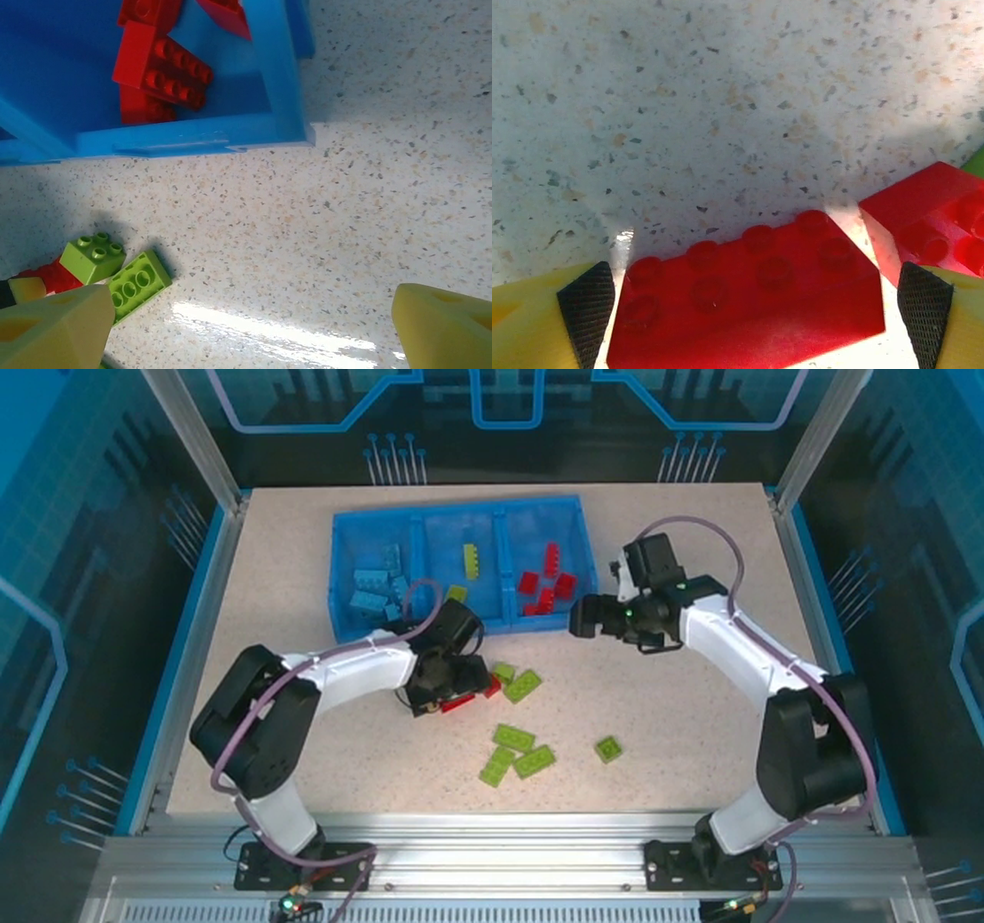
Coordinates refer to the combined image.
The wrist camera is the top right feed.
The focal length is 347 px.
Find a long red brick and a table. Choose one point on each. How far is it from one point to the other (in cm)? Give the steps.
Long red brick: pixel (751, 284), depth ≈ 8.6 cm
Table: pixel (734, 76), depth ≈ 9.1 cm
Difference across the image ≈ 5.3 cm
Depth difference = 9.1 − 8.6 = 0.5 cm
Total distance = √(difference across the image² + depth difference²) = √(5.3² + 0.5²) = 5.3 cm
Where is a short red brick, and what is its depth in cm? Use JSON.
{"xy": [938, 218], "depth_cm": 9.5}
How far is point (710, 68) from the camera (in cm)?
8.9
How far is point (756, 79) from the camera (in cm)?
9.2
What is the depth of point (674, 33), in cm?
8.5
